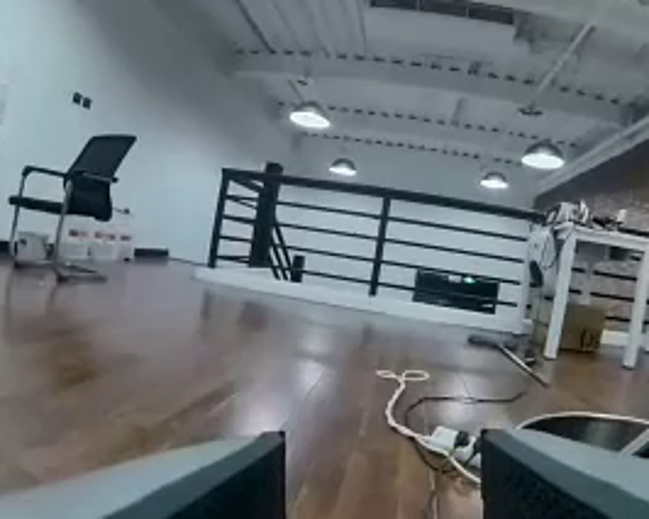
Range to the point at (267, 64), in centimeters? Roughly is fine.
464 centimeters

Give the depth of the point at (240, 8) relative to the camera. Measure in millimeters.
3668 millimeters

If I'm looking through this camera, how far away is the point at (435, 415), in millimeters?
920 millimeters

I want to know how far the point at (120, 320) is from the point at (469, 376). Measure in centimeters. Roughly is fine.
140 centimeters

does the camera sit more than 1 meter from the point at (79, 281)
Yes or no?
yes

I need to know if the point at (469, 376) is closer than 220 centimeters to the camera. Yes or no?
yes

